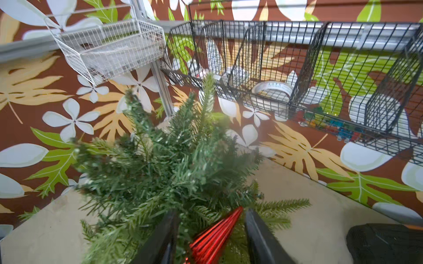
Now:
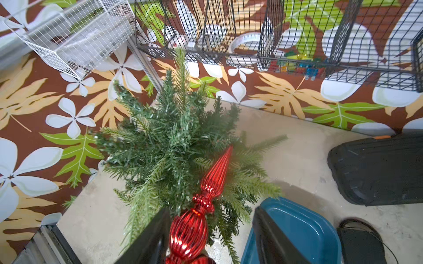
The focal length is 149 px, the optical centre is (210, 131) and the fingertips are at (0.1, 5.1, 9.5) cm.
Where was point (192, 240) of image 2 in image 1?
out of view
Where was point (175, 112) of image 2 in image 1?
[188, 142]
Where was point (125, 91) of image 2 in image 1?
[137, 103]
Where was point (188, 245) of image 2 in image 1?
out of view
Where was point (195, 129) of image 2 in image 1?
[213, 171]
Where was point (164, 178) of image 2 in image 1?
[149, 225]
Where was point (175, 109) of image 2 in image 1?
[190, 138]
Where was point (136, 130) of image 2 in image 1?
[135, 152]
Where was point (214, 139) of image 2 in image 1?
[226, 187]
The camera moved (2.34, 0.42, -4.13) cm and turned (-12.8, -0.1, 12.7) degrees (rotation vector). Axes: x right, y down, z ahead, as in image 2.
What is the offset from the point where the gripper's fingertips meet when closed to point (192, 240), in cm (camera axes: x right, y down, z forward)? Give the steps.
Match in image 1: out of view, so can't triangulate
Depth by eye: about 13.3 cm
Right of the camera: about -1.6 cm
Down from the camera: about 9.1 cm
From the fingertips = (right, down, depth) - fingertips = (-1.6, 9.1, 13.3) - (0.1, 5.1, 9.5) = (-1.7, 4.0, 3.8) cm
Between the fingers? no
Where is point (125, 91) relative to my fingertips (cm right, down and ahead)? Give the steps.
Match in image 1: (137, 103)
Lens distortion: small
Corrected for the turn = (137, 103) rotated by (12.8, 0.1, -12.7) degrees = (125, 85)
Disparity in y = 85 - 91 = -6 px, too small to triangulate
Depth by eye: about 16.6 cm
Right of the camera: about -9.5 cm
Down from the camera: about -4.2 cm
From the fingertips = (right, down, depth) - fingertips = (-9.5, -4.2, 16.6) - (0.1, 5.1, 9.5) = (-9.6, -9.3, 7.1) cm
Between the fingers? no
